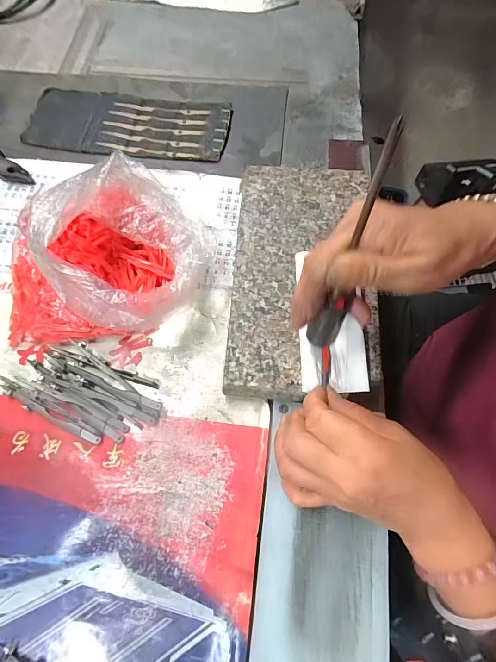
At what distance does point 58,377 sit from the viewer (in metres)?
0.302

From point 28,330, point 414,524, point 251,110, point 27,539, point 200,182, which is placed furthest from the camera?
point 251,110

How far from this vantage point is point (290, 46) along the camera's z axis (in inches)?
18.94

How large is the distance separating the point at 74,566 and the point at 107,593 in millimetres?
32

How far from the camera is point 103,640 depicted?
0.791 ft

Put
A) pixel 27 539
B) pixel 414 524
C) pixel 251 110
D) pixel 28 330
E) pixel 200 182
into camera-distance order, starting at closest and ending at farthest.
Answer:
1. pixel 414 524
2. pixel 27 539
3. pixel 28 330
4. pixel 200 182
5. pixel 251 110

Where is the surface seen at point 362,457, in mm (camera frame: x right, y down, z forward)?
(72, 79, 215)

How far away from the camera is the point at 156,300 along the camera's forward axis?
10.68 inches

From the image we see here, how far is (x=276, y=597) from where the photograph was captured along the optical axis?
0.243 meters

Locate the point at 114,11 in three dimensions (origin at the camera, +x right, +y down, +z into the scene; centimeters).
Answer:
(-19.8, -47.5, 51.2)

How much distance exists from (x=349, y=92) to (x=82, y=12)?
0.431m

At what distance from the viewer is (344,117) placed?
1.406ft

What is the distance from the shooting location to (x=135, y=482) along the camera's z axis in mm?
279

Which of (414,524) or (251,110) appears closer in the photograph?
(414,524)

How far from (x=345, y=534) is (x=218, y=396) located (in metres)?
0.145

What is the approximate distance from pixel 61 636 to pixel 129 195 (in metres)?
0.357

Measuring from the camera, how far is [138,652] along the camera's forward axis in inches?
9.42

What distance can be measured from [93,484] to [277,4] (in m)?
0.678

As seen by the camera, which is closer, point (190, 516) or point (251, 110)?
point (190, 516)

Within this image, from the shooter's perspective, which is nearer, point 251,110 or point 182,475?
point 182,475

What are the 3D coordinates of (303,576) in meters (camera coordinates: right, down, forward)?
(0.040, 0.177, 0.249)

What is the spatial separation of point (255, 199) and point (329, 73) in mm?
260

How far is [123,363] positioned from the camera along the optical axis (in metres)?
0.317
